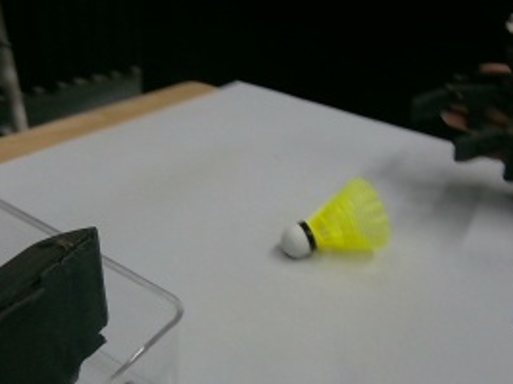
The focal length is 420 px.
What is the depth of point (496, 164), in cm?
57.9
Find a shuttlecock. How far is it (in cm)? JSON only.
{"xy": [339, 225], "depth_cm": 33.7}
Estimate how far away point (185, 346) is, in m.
0.259
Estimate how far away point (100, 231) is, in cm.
34.1
